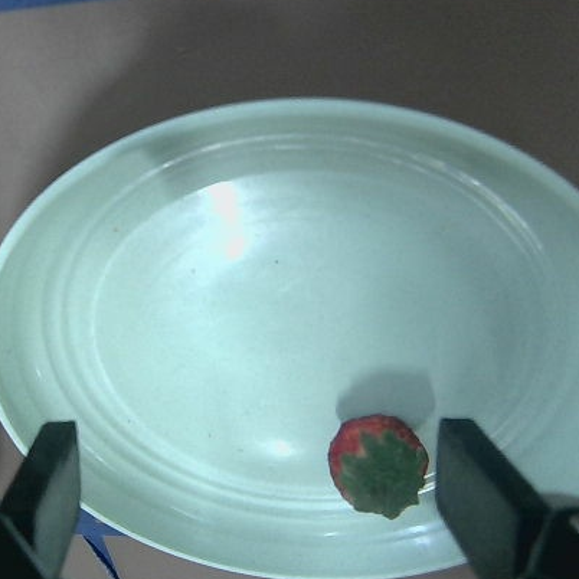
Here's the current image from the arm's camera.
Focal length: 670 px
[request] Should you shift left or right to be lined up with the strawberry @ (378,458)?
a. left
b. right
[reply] b
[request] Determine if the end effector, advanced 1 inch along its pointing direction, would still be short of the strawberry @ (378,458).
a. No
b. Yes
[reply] b
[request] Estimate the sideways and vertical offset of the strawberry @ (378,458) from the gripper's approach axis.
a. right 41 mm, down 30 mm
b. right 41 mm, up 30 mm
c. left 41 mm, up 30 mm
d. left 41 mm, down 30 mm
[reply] a
